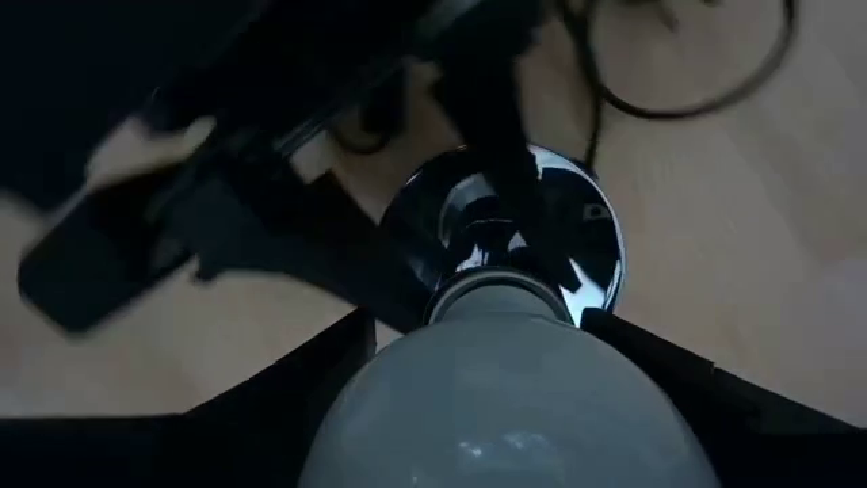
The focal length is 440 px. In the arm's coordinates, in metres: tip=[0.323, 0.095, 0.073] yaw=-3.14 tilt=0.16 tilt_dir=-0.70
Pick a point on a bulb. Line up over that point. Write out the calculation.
Bulb: at (522, 395)
Where the gripper would land: (485, 237)
Offset right in the picture ≈ 0.006 m
Offset up in the picture ≈ 0.014 m, ignoring height (the point only appears below the landing spot because of the viewpoint)
Picture right, in the arm's axes = (cos(yaw), sin(yaw)) = (cos(-3.14), sin(-3.14)) = (-1.000, -0.002)
Picture up, in the arm's axes = (-sin(yaw), cos(yaw)) = (0.002, -1.000)
Move = offset right × picture right + offset up × picture up = 0.006 × (-1.000, -0.002) + 0.014 × (0.002, -1.000) = (-0.006, -0.014) m
Target = tip + move = (0.323, 0.095) + (-0.006, -0.014) = (0.317, 0.081) m
Distance to move = √((-0.006)² + (-0.014)²) = 0.015 m
Lined up before moving (within 0.02 m)? 0.015 < 0.02, so yes
